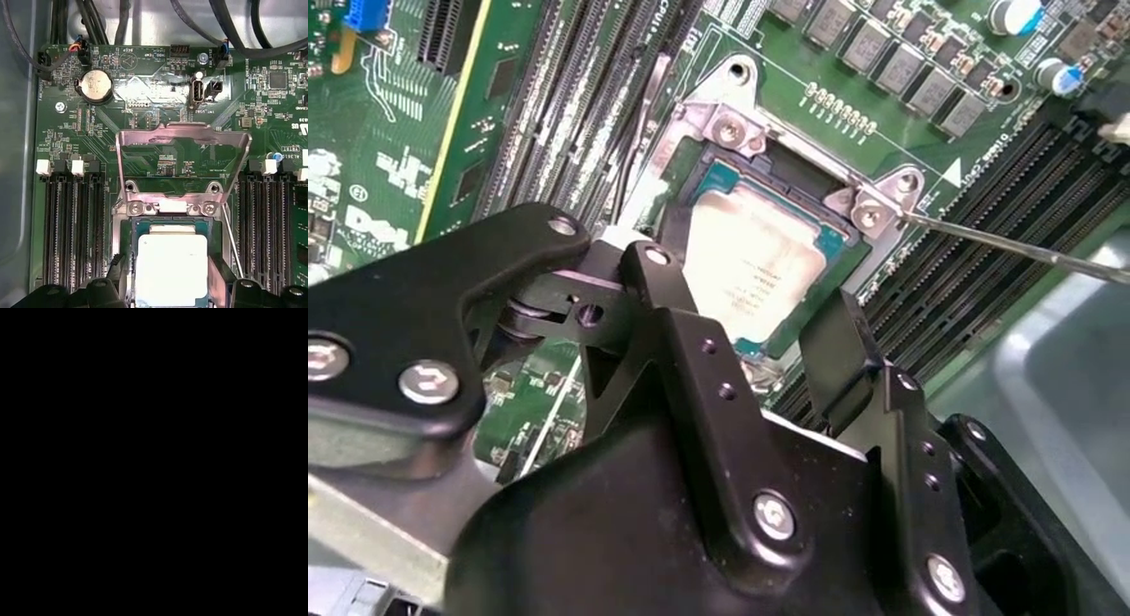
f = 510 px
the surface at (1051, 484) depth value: 136 millimetres.
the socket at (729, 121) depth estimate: 134 millimetres.
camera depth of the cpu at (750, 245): 150 millimetres.
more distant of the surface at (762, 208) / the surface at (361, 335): The surface at (762, 208).
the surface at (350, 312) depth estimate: 66 millimetres.
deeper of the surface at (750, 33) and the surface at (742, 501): The surface at (750, 33).
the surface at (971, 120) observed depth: 129 millimetres.
